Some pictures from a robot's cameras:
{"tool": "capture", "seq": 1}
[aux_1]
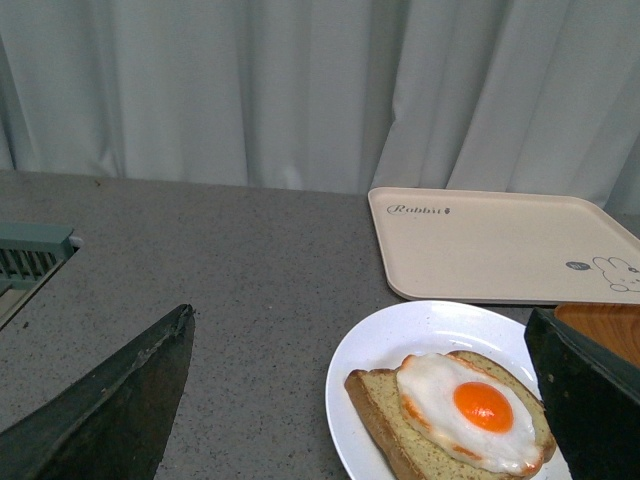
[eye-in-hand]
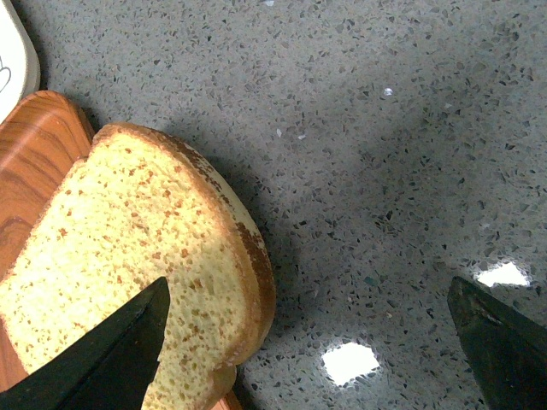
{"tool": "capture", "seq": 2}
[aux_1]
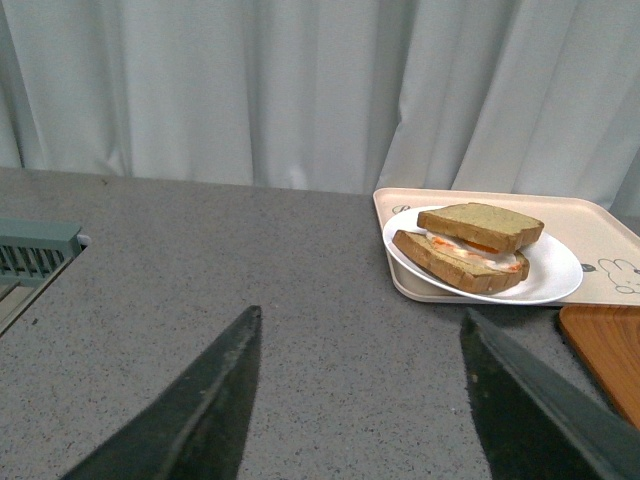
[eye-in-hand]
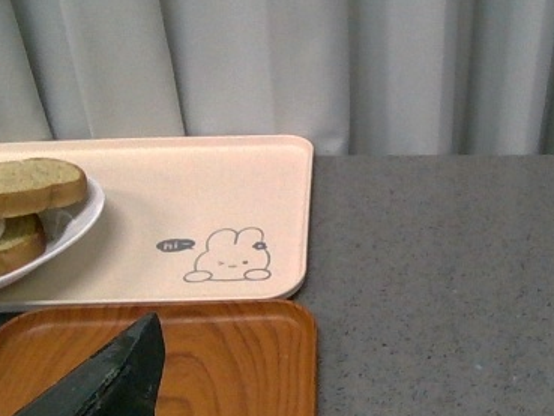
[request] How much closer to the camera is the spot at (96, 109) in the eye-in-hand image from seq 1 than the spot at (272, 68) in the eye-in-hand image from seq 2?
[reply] 430 mm
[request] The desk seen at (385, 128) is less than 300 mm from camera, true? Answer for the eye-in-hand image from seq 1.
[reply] Yes
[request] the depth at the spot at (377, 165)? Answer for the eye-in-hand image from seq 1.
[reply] 126 mm
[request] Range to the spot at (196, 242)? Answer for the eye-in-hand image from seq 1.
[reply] 109 mm
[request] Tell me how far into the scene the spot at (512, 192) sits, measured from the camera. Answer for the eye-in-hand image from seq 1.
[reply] 110 mm
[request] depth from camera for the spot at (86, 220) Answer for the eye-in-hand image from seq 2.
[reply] 507 mm
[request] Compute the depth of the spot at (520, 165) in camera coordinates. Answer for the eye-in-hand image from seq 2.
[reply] 596 mm
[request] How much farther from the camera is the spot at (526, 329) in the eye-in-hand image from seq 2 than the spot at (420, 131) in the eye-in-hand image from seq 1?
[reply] 281 mm
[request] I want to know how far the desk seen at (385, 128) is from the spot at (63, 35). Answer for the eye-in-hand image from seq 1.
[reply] 190 mm
